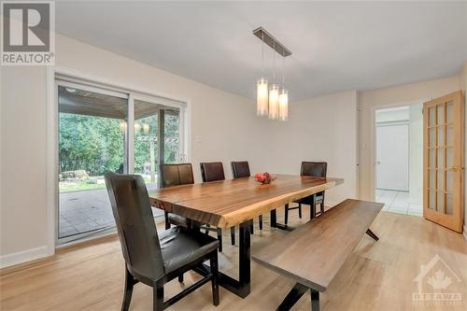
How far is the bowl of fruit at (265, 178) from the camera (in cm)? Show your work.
Edges: (254, 178), (276, 176)
Physical span: about 23.8 cm
Span in pixels = sqrt((276 - 254)^2 + (178 - 176)^2) = 22 px
Focal length: about 210 px
Depth = focal length * physical span / span in pixels = 210 * 23.8 / 22 = 227.2 cm
